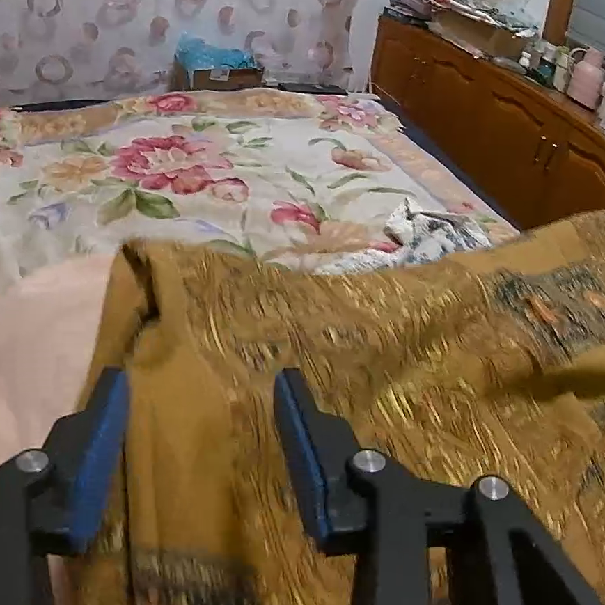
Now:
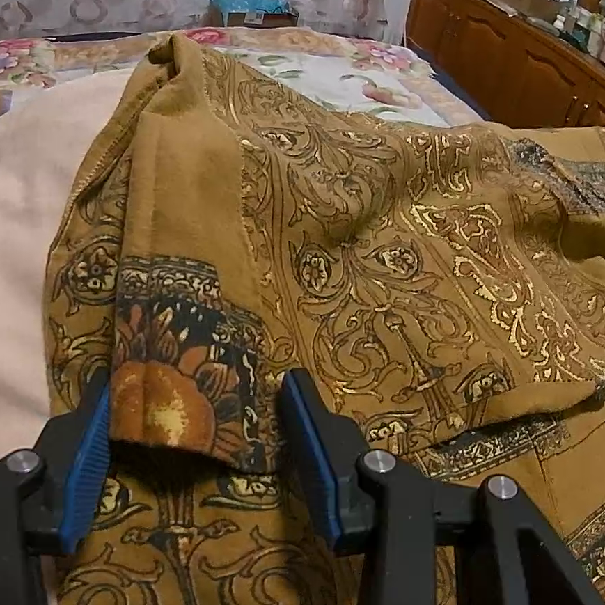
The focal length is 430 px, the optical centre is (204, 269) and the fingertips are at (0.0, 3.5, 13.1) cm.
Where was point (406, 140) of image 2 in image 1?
[386, 329]
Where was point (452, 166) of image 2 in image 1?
[430, 335]
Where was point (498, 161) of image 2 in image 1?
[477, 311]
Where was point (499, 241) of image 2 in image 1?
[464, 416]
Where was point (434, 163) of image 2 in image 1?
[413, 342]
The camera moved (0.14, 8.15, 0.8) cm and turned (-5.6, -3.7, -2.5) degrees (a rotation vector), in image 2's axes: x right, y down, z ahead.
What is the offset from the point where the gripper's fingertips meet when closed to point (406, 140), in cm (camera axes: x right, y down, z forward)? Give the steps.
In image 1: (386, 329)
Lens distortion: too large to triangulate
Depth ≈ 19.8 cm
Right of the camera ≈ 10.5 cm
Down from the camera ≈ -6.7 cm
From the fingertips = (right, down, depth) - fingertips = (10.5, -6.7, 19.8) - (0.0, 3.5, 13.1) = (10.5, -10.2, 6.7) cm
Between the fingers? no
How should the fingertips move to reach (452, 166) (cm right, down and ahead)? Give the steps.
In image 1: (430, 335)
Lens distortion: too large to triangulate
Depth ≈ 20.4 cm
Right of the camera ≈ 13.7 cm
Down from the camera ≈ -5.7 cm
From the fingertips = (right, down, depth) - fingertips = (13.7, -5.7, 20.4) - (0.0, 3.5, 13.1) = (13.7, -9.2, 7.3) cm
Between the fingers? no
